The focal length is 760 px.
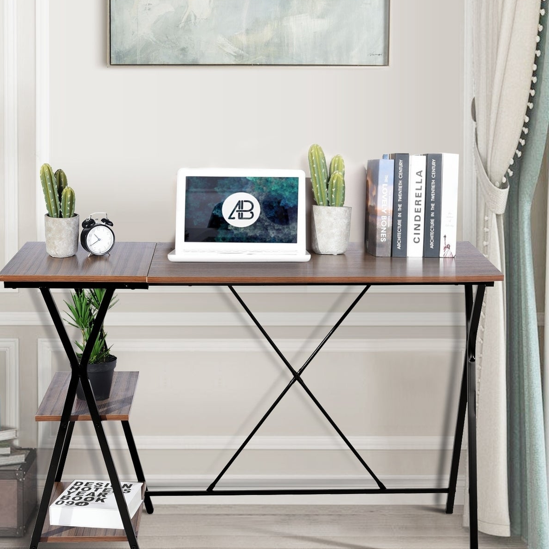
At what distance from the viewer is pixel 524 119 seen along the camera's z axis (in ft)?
7.00

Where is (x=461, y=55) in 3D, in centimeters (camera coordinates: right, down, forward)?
(59, -69, 242)

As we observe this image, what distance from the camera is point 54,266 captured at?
1.97 metres

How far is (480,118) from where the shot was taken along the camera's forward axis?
2255 mm

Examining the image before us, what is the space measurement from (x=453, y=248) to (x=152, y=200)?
3.20 feet

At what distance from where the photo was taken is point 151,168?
2.45 meters

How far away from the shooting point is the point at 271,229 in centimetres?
206

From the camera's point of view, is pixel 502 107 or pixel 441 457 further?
pixel 441 457

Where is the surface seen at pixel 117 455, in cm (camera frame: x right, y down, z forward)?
(-53, 62, 258)

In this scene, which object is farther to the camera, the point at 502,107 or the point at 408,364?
the point at 408,364

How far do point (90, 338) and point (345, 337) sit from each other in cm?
90

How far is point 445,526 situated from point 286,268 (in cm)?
110

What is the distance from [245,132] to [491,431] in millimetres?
1199

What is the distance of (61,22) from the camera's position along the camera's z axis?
2385 millimetres

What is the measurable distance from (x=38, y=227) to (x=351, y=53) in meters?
1.15

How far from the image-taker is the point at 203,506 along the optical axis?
2.59 m

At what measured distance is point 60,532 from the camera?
2.14 metres

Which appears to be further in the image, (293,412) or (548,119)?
(293,412)

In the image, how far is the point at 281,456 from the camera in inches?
103

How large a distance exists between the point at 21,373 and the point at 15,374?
0.06 feet

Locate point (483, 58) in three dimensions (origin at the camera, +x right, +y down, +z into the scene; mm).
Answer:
(609, -630, 2230)
